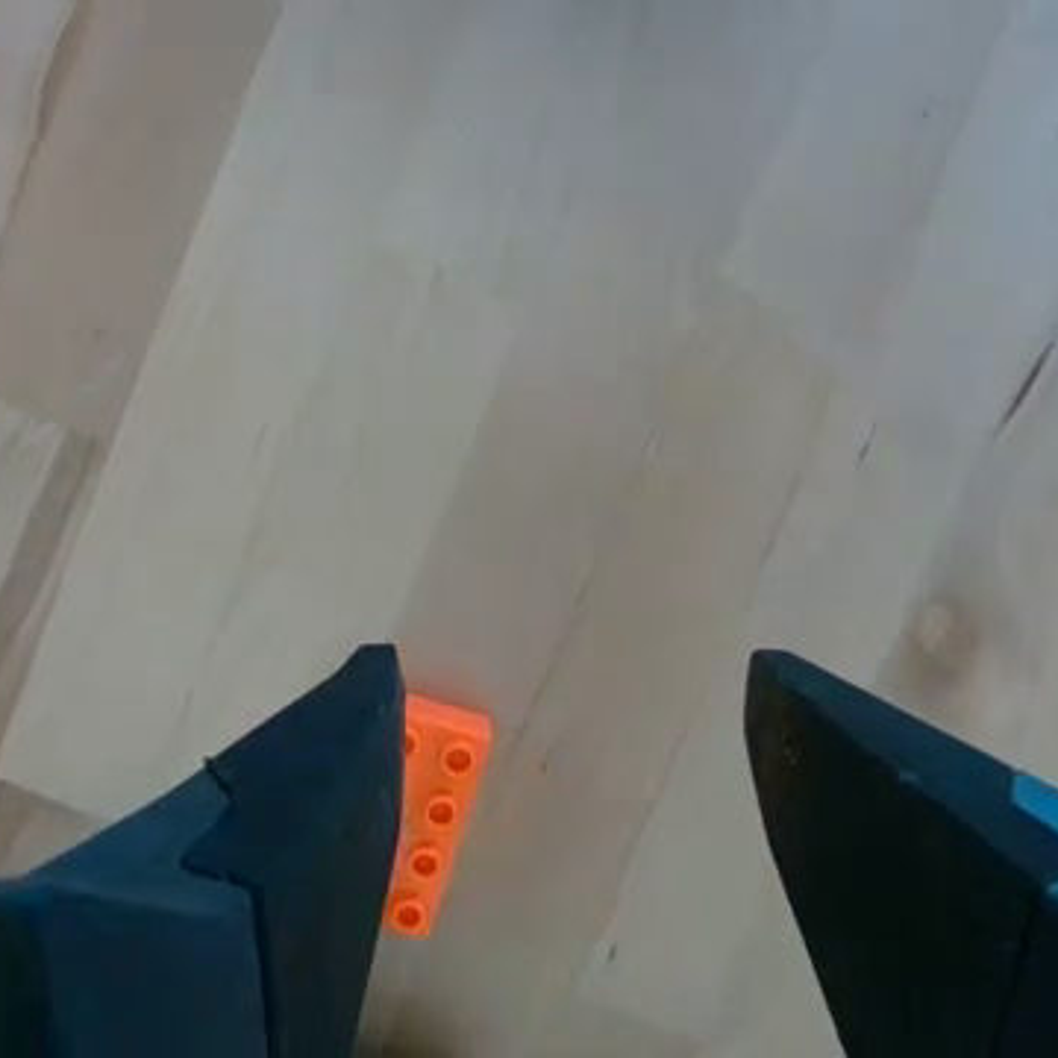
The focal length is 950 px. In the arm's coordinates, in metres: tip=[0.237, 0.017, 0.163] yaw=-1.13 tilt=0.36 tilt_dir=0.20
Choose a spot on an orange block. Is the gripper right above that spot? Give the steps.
Orange block: pixel (430, 815)
Going straight down, the gripper lands at: (469, 608)
Offset right in the picture ≈ -0.012 m
Offset up in the picture ≈ -0.058 m
Picture right, in the arm's axes = (cos(yaw), sin(yaw)) = (cos(-1.13), sin(-1.13)) = (0.427, -0.904)
Picture up, in the arm's axes = (-sin(yaw), cos(yaw)) = (0.904, 0.427)
Move = offset right * picture right + offset up * picture up = -0.012 * (0.427, -0.904) + (-0.058) * (0.904, 0.427) = (-0.058, -0.014) m
New position = tip + move = (0.237, 0.017) + (-0.058, -0.014) = (0.179, 0.003) m
Distance to move = sqrt((-0.058)^2 + (-0.014)^2) = 0.060 m
Lined up (within 0.02 m)? 0.060 >= 0.02, so no
